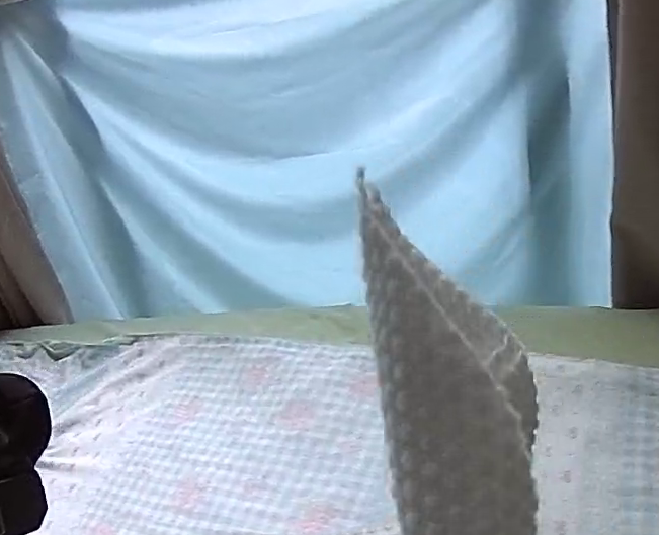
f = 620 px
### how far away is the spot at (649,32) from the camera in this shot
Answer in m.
0.591 m

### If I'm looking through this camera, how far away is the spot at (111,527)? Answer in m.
0.649 m

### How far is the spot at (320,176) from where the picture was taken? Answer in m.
1.093 m

